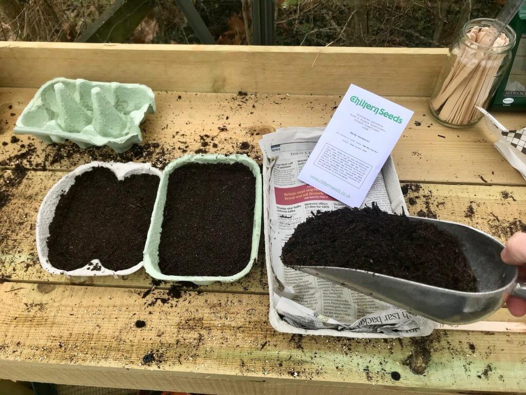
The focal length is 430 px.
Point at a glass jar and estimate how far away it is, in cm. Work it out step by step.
Position in the image: (471, 73)
Endpoints: (445, 124), (494, 20)
Size in the image = √((494 - 445)² + (124 - 20)²) = 115 px
Physical size ≈ 12.8 cm
Distance from the camera = focal length × physical size / size in the image = 430 × 12.8 / 115 = 47.9 cm
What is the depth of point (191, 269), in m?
0.437
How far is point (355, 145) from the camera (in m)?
0.475
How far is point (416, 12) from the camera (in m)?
0.666
